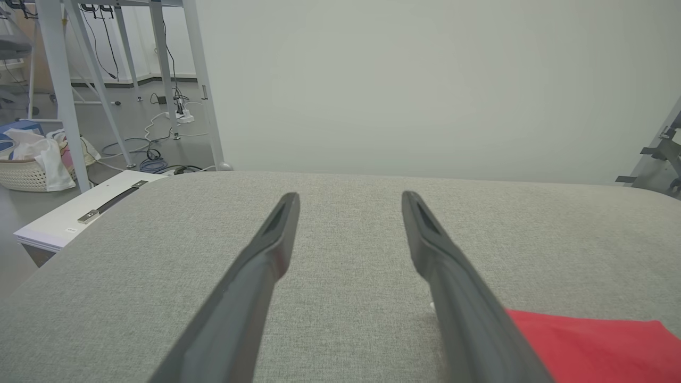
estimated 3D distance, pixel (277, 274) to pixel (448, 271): 5.0 centimetres
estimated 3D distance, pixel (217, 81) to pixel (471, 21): 58.7 centimetres
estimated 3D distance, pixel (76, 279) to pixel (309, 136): 52.1 centimetres
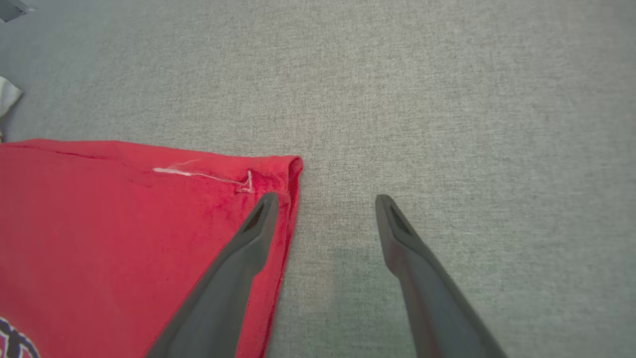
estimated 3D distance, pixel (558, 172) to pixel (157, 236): 21.6 centimetres
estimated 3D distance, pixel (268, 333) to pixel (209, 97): 14.4 centimetres
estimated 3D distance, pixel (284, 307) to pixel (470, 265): 9.1 centimetres
